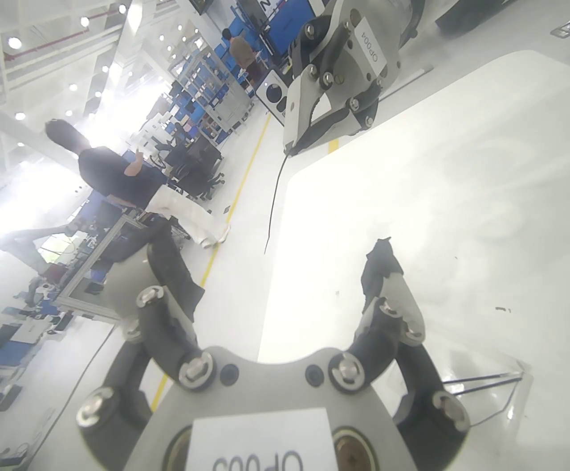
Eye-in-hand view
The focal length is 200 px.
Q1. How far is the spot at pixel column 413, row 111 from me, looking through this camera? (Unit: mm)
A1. About 505 mm.

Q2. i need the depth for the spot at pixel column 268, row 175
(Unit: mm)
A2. About 2539 mm.

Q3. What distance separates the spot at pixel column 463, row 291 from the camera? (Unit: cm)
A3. About 26.7 cm.

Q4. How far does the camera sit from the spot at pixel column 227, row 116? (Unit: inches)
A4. About 217.4 in.

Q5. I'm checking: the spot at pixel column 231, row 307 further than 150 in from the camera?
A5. No.

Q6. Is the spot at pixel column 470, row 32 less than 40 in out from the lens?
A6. No.

